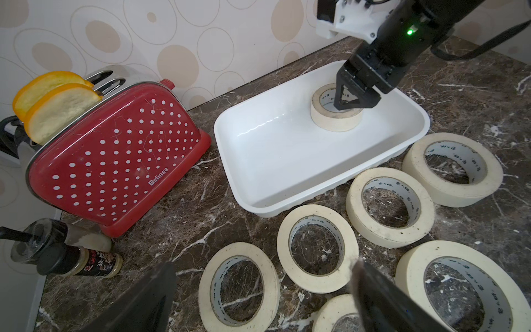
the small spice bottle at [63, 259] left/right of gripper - left
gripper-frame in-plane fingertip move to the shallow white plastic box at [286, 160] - 0.049 m to the right; 0.083 m down
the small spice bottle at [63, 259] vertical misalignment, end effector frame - 0.145 m down
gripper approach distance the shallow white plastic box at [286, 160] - 0.297 m
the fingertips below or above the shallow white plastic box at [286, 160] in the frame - below
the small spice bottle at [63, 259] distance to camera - 0.266 m
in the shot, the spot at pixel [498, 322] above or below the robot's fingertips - below
